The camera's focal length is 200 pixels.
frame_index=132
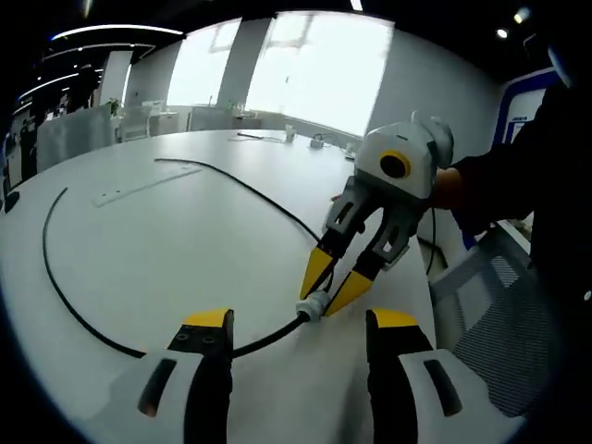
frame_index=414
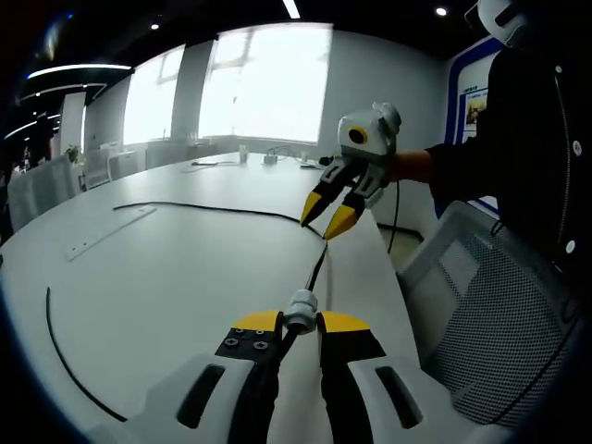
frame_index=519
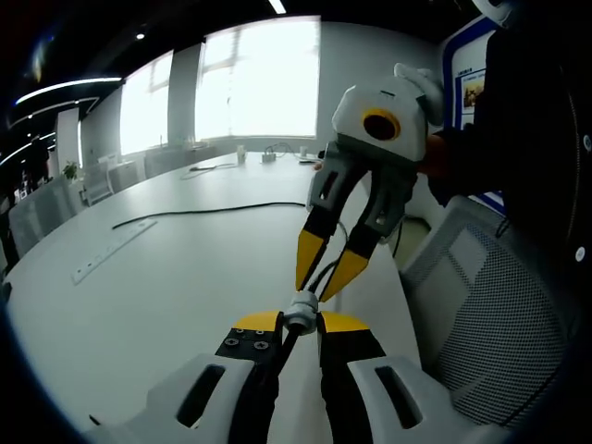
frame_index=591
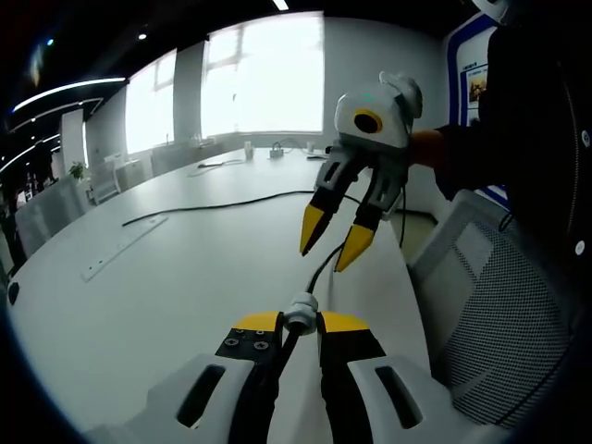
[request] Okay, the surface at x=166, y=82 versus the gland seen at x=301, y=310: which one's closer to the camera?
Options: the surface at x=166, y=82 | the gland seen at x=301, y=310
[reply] the gland seen at x=301, y=310
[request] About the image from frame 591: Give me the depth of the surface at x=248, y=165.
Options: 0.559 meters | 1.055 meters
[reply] 1.055 meters
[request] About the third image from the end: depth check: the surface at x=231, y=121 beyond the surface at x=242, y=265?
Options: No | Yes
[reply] Yes
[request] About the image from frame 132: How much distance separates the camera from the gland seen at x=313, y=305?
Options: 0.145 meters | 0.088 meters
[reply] 0.145 meters
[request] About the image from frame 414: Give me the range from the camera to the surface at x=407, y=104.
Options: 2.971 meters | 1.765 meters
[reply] 1.765 meters
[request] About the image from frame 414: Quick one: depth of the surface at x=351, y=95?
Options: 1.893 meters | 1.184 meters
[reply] 1.893 meters
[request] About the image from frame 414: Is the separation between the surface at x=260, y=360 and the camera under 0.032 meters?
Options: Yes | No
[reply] No
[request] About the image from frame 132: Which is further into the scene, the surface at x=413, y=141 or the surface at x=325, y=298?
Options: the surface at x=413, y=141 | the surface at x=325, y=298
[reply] the surface at x=325, y=298
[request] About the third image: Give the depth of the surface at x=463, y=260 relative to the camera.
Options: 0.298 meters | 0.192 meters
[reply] 0.192 meters
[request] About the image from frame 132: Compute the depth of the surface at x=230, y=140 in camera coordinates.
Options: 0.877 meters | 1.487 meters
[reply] 0.877 meters
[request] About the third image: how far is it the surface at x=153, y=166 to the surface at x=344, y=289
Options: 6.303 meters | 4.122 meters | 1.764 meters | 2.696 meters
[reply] 2.696 meters
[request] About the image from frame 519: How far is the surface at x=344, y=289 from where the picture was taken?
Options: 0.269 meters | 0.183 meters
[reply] 0.269 meters
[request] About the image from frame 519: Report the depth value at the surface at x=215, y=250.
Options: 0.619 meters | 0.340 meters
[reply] 0.340 meters
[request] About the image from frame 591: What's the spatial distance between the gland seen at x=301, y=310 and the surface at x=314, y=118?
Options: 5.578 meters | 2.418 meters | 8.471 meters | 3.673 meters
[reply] 2.418 meters
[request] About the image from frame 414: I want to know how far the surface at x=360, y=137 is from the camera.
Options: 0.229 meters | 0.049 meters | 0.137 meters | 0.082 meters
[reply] 0.229 meters
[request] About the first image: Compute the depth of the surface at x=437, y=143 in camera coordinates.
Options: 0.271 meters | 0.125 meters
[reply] 0.125 meters
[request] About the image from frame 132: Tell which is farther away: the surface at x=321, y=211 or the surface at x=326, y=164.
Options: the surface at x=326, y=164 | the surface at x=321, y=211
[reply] the surface at x=326, y=164
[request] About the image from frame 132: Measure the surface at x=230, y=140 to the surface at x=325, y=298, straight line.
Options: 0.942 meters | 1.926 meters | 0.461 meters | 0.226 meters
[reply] 0.942 meters
